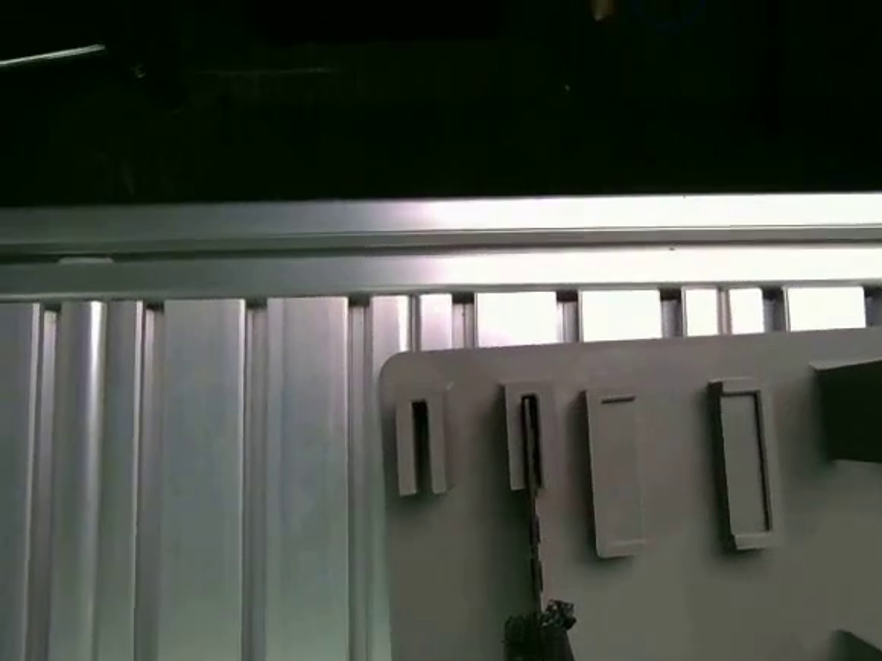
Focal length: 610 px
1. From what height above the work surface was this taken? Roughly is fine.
About 22cm
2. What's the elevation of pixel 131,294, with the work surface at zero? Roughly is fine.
About 0cm
